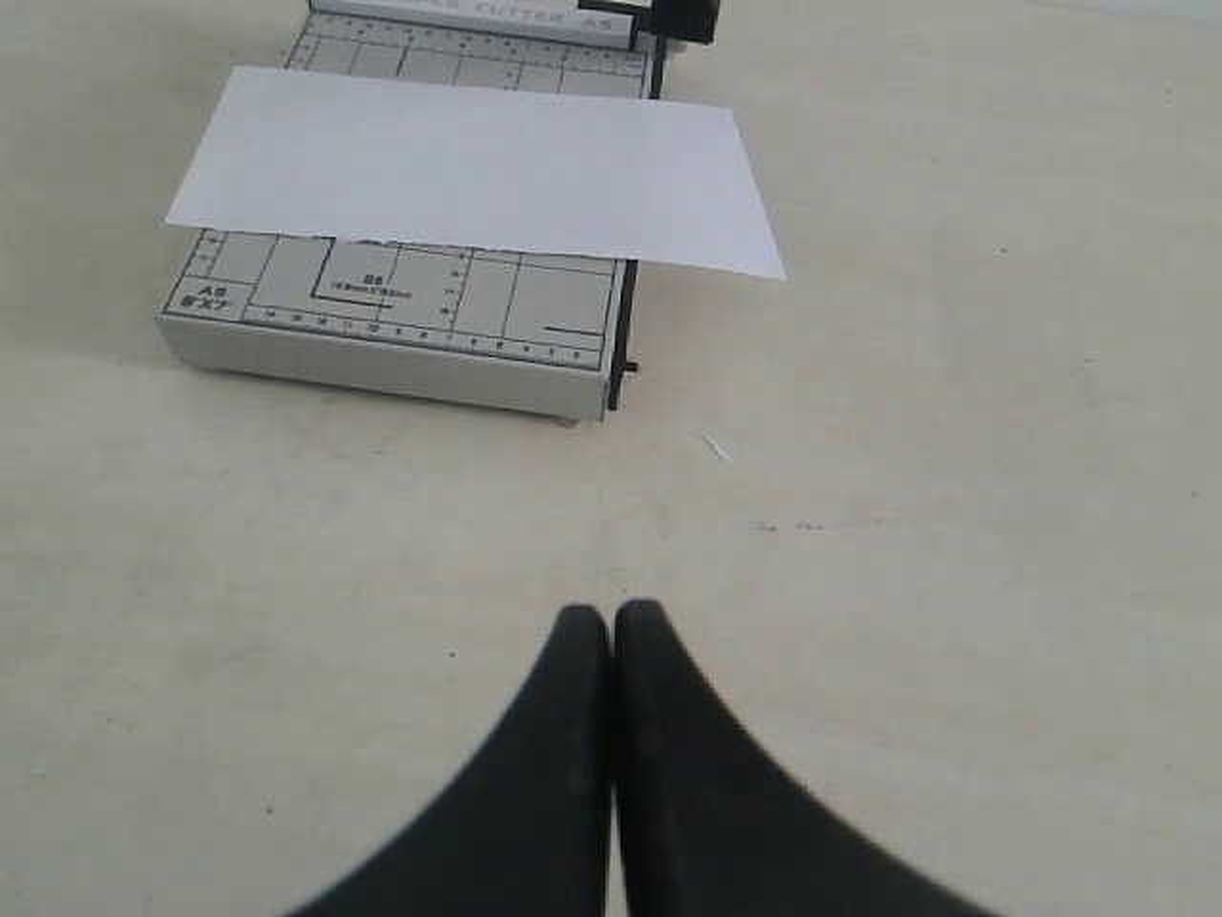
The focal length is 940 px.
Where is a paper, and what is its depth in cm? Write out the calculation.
Position in the image: (308, 153)
Edges: (201, 144), (759, 193)
Size in pixels = sqrt((759 - 201)^2 + (193 - 144)^2) = 560 px
Real size ≈ 25.1 cm
Depth = focal length * real size / size in pixels = 940 * 25.1 / 560 = 42.1 cm
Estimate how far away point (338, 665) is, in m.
0.333
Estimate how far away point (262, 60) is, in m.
0.517
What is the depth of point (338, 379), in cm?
38.8
